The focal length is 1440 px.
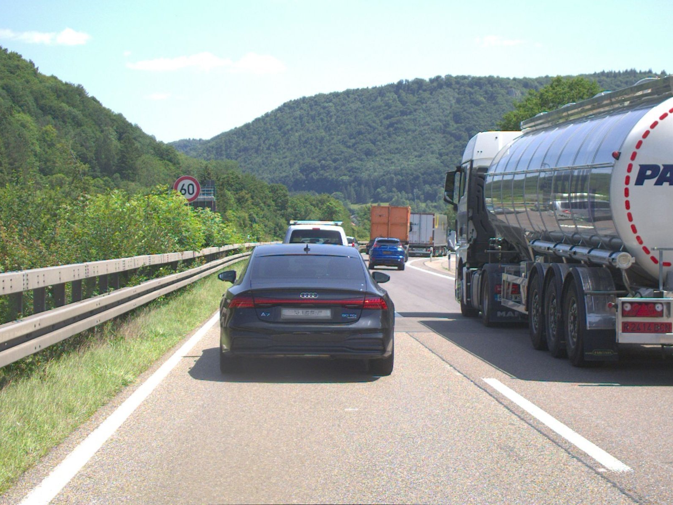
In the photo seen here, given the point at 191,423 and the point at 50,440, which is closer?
the point at 50,440

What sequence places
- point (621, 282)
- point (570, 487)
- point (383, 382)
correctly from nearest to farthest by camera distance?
point (570, 487)
point (383, 382)
point (621, 282)

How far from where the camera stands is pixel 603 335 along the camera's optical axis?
52.5 feet

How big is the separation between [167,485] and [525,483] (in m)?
2.19

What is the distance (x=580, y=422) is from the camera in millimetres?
11690

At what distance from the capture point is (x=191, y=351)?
18266 mm

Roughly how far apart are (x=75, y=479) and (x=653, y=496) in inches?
137

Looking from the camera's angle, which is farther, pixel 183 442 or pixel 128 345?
pixel 128 345

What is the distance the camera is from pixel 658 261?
14.6 meters

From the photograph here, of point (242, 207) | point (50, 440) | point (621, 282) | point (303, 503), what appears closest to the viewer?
point (303, 503)

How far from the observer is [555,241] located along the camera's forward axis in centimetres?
2040

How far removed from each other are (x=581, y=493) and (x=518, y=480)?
0.49 meters

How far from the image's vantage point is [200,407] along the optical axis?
41.1 feet

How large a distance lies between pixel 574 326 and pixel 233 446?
8534mm

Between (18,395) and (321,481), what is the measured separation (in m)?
3.53

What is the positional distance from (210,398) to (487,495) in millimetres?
5083

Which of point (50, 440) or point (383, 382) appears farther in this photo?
point (383, 382)

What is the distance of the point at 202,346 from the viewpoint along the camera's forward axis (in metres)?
19.1

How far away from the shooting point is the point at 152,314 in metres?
22.4

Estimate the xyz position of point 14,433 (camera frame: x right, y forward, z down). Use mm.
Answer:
(-2200, 9806, 1227)

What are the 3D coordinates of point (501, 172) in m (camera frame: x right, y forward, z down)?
(2.91, 25.45, -1.40)

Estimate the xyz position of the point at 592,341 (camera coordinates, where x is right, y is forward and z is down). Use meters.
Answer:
(2.97, 16.82, 1.02)

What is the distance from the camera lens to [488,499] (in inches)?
325
